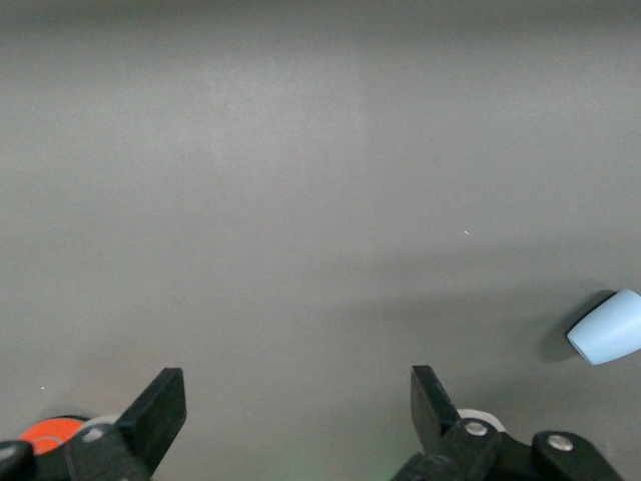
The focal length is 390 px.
farther one between the spot at pixel (x=363, y=94) and the spot at pixel (x=296, y=465): The spot at pixel (x=296, y=465).
distance from the spot at pixel (x=390, y=115) to the spot at pixel (x=363, y=94): 1.9 in.
distance from camera to the spot at pixel (x=251, y=263): 23.2 in.
the spot at pixel (x=214, y=276) depth value: 23.4 in.
the spot at pixel (x=390, y=115) depth from viewpoint: 21.5 in.
viewer distance to the spot at pixel (x=39, y=306): 23.8 in.
the spot at pixel (x=116, y=380) distance from viewpoint: 24.7 in.
